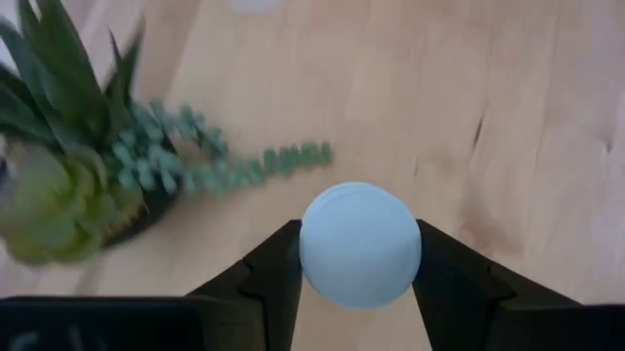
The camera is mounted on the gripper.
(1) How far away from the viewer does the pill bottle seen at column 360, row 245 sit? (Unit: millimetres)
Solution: approximately 89 mm
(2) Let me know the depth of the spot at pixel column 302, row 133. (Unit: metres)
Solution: approximately 0.233 m
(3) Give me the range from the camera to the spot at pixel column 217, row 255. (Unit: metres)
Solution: approximately 0.219 m
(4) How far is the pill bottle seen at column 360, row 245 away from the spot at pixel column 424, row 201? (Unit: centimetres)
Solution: approximately 14.6 cm
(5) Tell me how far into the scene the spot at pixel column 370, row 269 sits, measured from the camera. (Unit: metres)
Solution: approximately 0.088 m
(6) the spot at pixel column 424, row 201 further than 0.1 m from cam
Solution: yes
